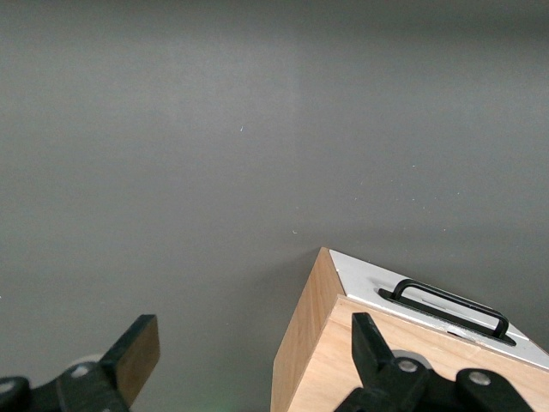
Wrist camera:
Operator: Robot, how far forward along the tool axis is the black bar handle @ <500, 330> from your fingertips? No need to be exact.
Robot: about 0.27 m
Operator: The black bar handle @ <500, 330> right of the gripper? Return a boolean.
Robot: true
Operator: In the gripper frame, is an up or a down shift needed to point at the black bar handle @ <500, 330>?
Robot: down
